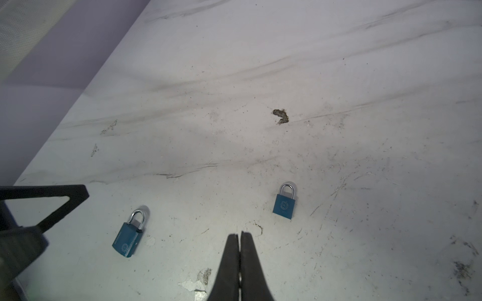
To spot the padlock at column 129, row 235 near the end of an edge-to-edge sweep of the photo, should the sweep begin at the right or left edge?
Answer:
right
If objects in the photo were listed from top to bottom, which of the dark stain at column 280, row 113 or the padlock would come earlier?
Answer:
the dark stain
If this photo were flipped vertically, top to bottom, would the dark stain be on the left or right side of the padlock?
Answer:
right
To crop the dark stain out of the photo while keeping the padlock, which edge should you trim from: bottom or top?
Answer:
top
